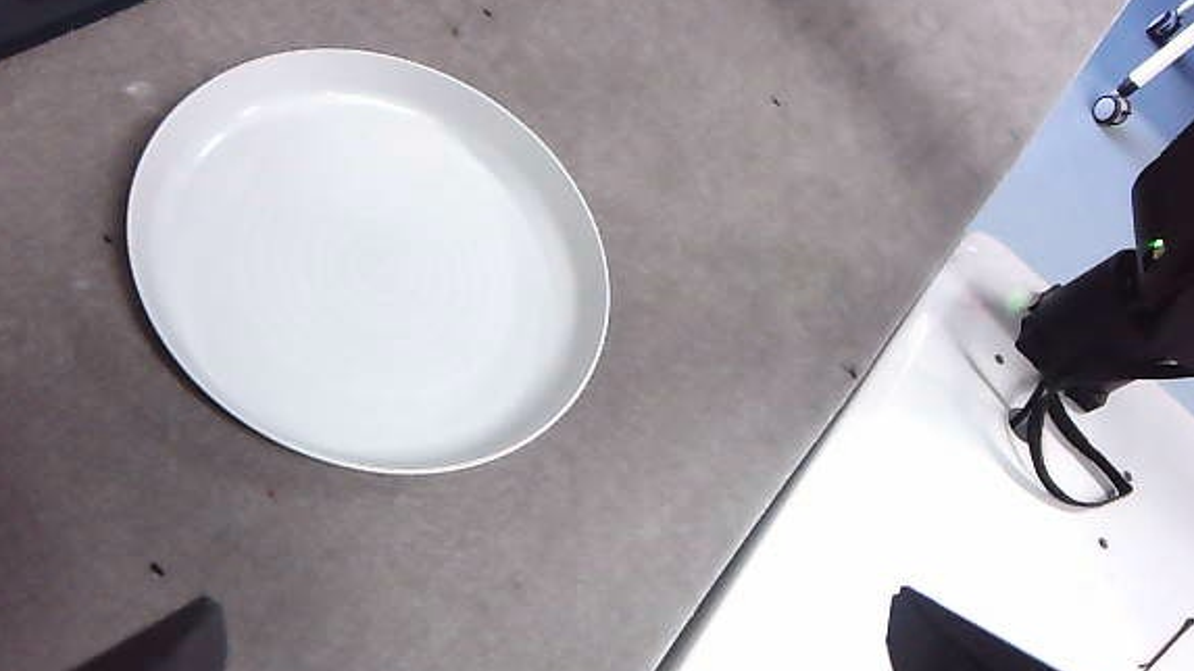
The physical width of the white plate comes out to 190 mm.
